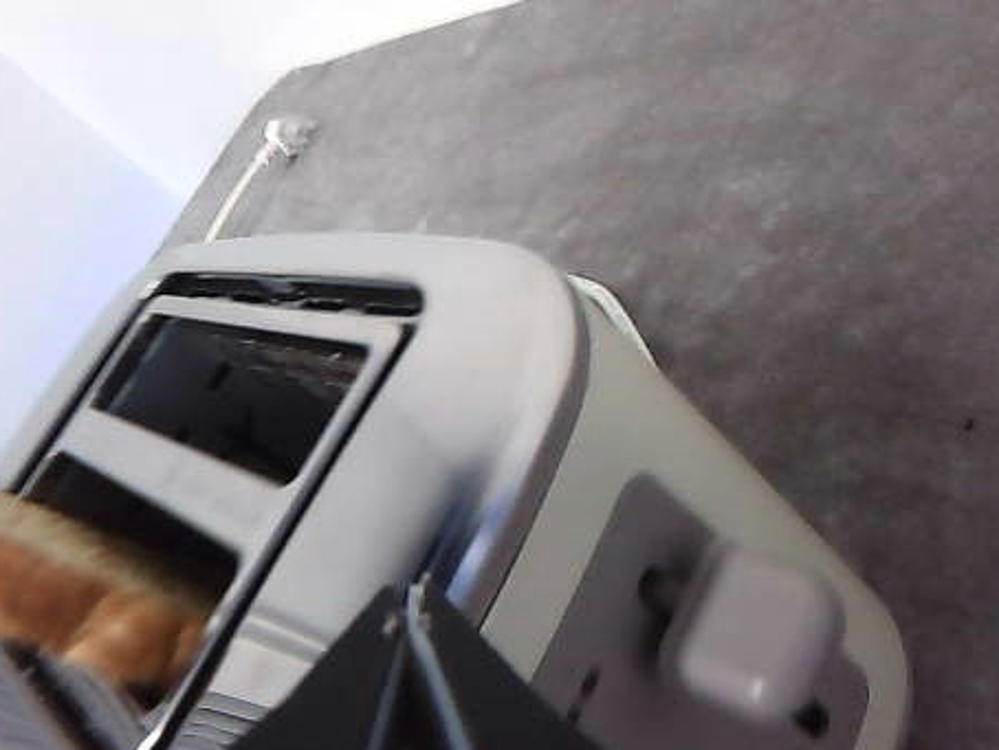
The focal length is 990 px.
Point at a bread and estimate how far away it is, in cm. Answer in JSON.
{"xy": [27, 575], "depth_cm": 22.0}
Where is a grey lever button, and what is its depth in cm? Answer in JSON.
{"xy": [755, 625], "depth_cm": 17.3}
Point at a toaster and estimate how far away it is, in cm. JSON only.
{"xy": [423, 350], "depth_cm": 20.0}
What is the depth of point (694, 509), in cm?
19.8
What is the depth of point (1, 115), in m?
1.151
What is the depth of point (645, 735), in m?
0.192
